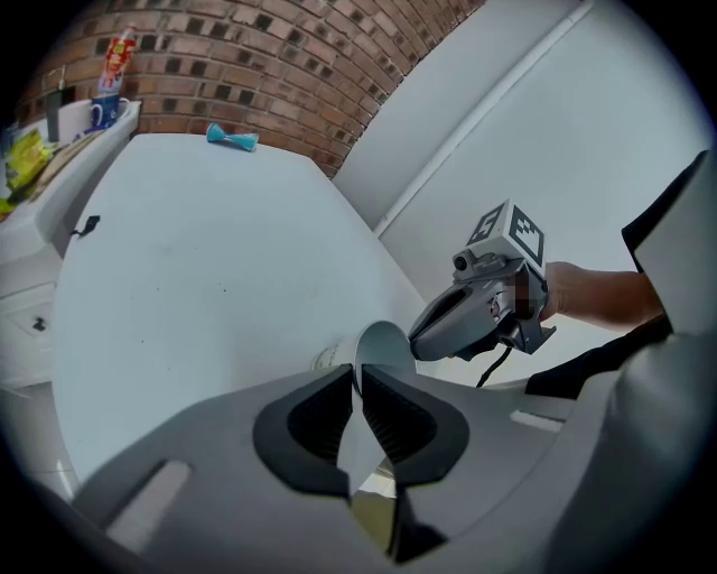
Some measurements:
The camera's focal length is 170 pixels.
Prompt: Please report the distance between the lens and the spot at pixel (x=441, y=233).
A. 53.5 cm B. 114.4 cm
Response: A. 53.5 cm

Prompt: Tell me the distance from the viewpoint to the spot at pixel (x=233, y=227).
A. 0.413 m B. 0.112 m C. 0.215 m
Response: C. 0.215 m

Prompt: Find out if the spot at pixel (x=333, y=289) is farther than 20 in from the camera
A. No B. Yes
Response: A. No

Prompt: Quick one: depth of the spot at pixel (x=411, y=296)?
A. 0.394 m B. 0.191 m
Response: A. 0.394 m

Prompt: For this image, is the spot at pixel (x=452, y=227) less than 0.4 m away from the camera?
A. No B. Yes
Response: A. No

